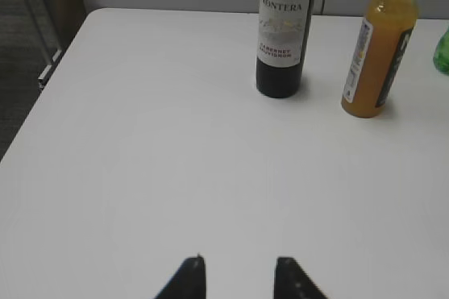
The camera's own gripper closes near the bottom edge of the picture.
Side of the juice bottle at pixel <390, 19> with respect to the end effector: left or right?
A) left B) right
B)
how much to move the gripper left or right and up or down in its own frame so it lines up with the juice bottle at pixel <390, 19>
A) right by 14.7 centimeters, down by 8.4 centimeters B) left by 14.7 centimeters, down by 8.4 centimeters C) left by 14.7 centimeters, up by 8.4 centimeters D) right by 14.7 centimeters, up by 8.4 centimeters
D)
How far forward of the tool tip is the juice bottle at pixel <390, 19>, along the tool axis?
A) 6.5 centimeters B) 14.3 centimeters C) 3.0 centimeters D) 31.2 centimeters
D)
